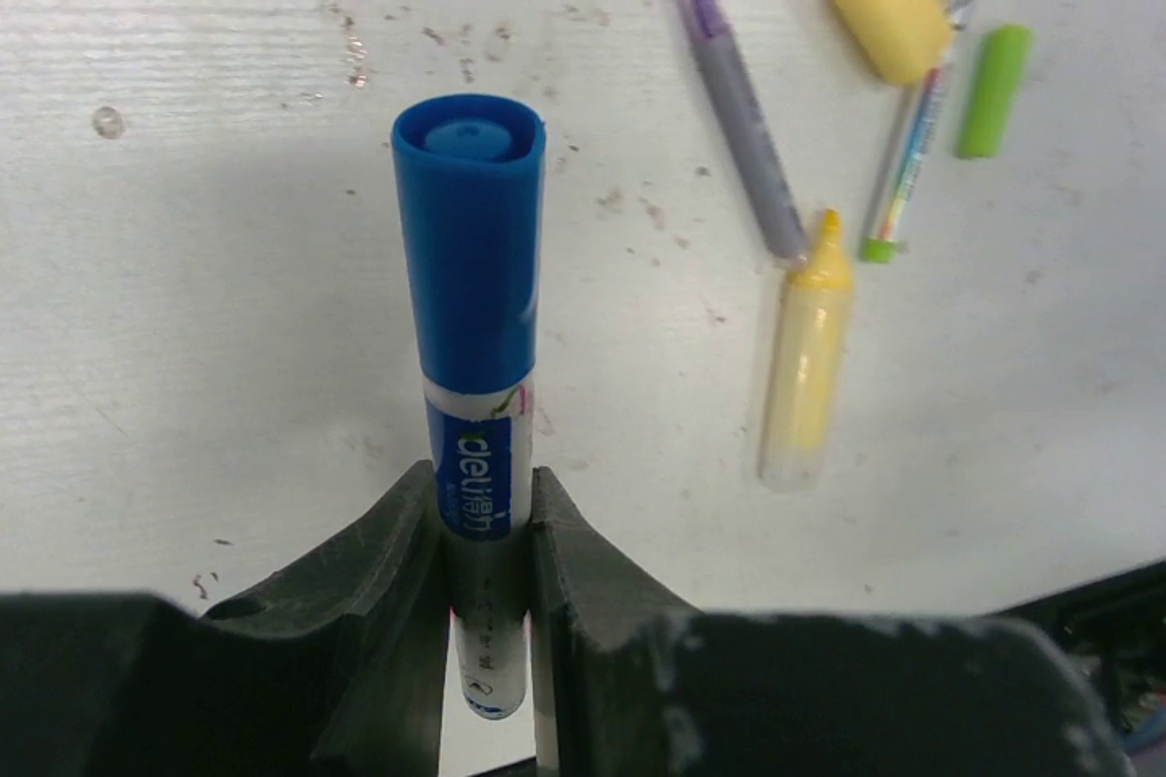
Is pulling the yellow marker at <817, 295> to the right in the photo a way to move it away from the blue pen cap at <465, 136>? yes
When shrinking the frame from the right edge only, which survives the crop longest, the blue pen cap at <465, 136> or the yellow marker at <817, 295>? the blue pen cap
From the camera's view, to catch the grey pen at <760, 162> before it topples sideways into the green cap at <1008, 39>, put the support on its right or left side? right
Want the grey pen at <760, 162> farther from the image centre? Push it from which side, right or left? left
Would the blue pen cap at <465, 136> need a longer hook than the green cap at <1008, 39> to pull it in to the camera? no
